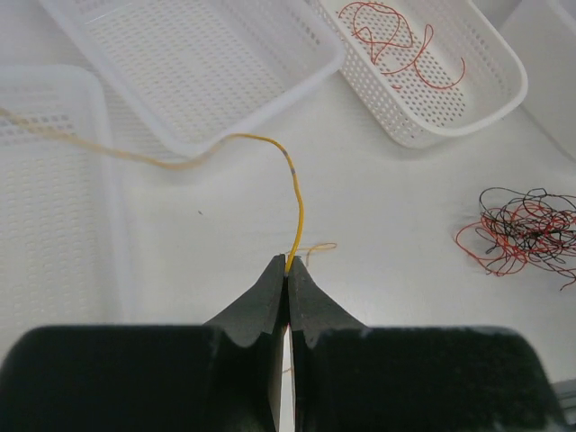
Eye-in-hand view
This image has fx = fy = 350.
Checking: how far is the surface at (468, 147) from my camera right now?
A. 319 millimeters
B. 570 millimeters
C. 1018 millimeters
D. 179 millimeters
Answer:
B
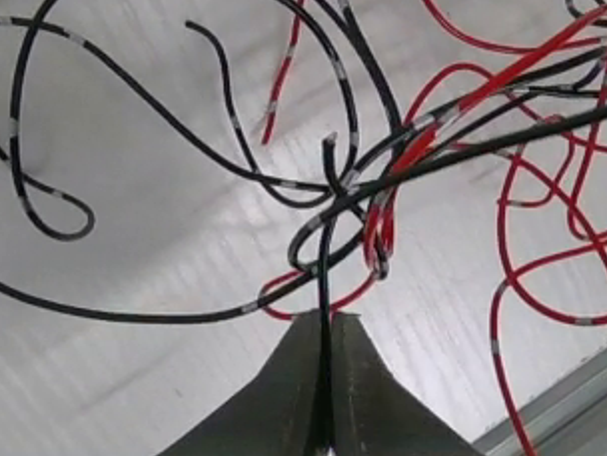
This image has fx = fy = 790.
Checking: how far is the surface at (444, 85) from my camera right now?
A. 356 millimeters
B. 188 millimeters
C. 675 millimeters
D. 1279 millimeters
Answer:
B
